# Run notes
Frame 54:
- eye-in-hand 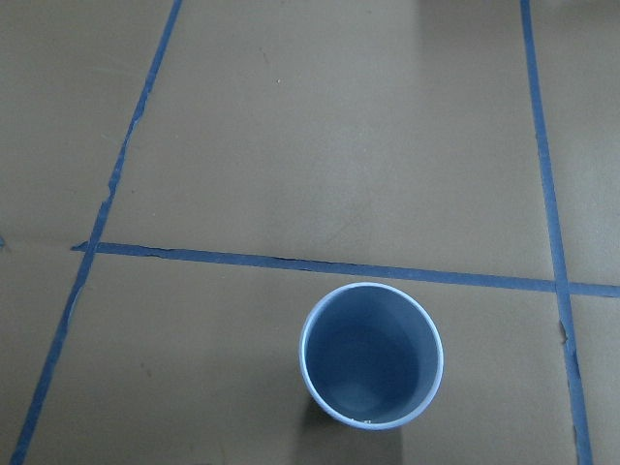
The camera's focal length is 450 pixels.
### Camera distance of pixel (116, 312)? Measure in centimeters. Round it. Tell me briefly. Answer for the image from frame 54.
Its depth is about 36 cm.

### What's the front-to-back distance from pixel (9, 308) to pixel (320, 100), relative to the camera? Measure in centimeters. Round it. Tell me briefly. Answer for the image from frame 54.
It's 9 cm deeper.

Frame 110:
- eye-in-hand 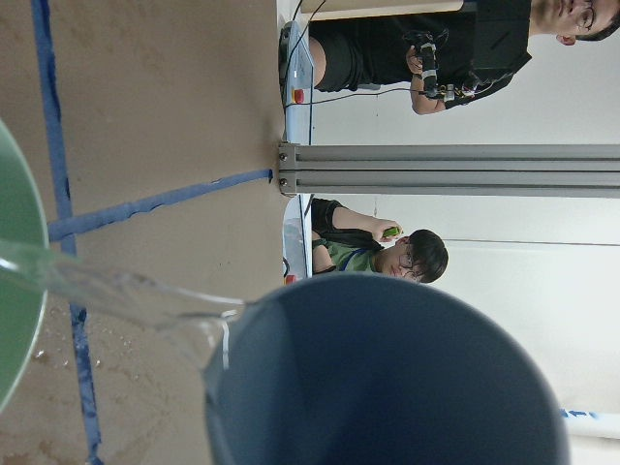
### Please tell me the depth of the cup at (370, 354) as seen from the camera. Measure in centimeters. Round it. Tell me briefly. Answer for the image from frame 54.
Roughly 34 cm from the viewpoint.

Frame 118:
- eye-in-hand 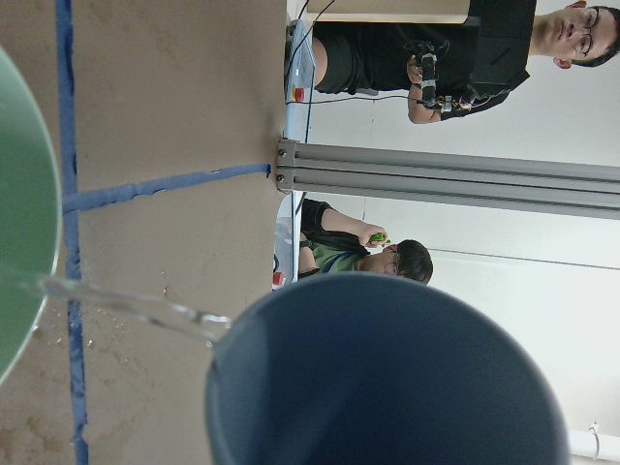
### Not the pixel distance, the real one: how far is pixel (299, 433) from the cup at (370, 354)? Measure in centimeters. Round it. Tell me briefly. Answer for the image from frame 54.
Roughly 8 cm.

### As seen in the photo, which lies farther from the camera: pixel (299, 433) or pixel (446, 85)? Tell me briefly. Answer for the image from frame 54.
Pixel (446, 85) is the farther one.

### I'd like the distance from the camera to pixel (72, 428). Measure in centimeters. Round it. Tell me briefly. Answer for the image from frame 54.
About 33 cm.

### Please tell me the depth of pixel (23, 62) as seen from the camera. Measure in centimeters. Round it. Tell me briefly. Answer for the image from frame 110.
Approximately 19 cm.

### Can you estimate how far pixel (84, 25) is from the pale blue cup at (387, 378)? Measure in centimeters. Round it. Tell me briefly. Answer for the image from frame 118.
Around 21 cm, point to point.

